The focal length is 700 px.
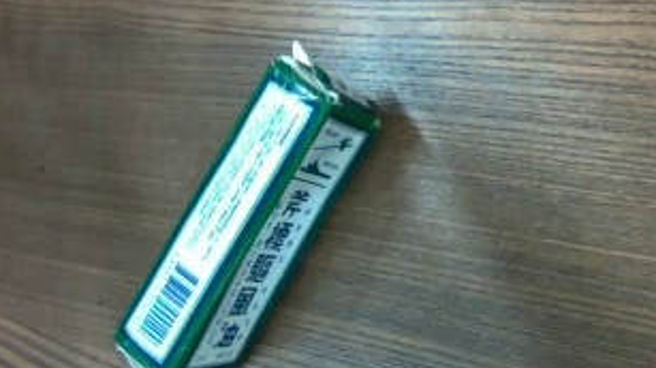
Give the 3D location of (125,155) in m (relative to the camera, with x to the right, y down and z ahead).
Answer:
(-0.073, -0.011, 0.274)

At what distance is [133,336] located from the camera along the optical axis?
0.21 meters

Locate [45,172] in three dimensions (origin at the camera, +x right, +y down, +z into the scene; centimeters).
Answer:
(-10.9, -0.5, 29.7)

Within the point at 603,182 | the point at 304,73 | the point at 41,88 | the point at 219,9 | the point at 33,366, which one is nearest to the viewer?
the point at 603,182

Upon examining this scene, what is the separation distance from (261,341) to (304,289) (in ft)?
0.07

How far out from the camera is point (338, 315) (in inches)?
8.45

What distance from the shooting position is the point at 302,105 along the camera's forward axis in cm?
19.2

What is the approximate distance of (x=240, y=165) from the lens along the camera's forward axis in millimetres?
200

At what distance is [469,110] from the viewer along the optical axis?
20.0cm

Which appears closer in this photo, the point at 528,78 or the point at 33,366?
the point at 528,78

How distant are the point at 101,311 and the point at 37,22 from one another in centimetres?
12.9

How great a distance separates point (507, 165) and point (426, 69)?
0.04 metres

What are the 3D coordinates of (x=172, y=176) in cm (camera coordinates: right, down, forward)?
(-5.4, -0.3, 26.0)

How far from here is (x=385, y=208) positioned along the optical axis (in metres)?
0.21

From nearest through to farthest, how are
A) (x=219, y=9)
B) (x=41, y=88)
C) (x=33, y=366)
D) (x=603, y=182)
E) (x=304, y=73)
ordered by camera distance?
(x=603, y=182)
(x=304, y=73)
(x=219, y=9)
(x=33, y=366)
(x=41, y=88)

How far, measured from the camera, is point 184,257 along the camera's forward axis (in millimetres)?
205

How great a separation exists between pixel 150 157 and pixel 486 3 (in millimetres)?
135

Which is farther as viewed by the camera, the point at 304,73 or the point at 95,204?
the point at 95,204

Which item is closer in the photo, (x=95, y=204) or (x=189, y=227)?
(x=189, y=227)

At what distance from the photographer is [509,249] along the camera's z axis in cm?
18.8

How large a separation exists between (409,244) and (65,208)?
0.15 meters

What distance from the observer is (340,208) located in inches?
8.65

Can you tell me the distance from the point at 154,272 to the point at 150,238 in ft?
0.17
